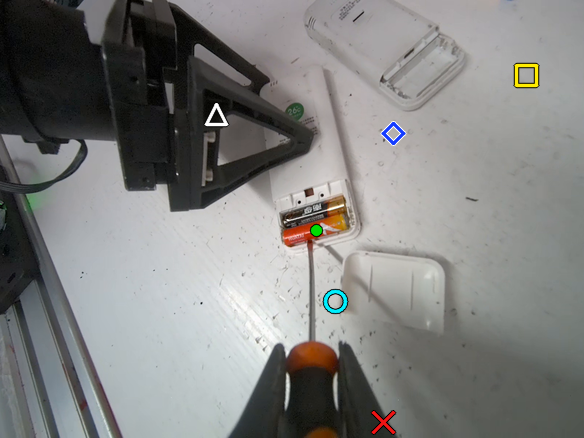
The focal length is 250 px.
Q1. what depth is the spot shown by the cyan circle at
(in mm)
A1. Roughly 151 mm from the viewpoint.

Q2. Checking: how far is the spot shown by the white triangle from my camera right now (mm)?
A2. About 110 mm.

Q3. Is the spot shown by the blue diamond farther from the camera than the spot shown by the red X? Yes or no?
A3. yes

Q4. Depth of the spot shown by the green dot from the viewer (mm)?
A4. The depth is 153 mm.

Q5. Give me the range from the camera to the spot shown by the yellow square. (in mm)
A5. 142 mm.

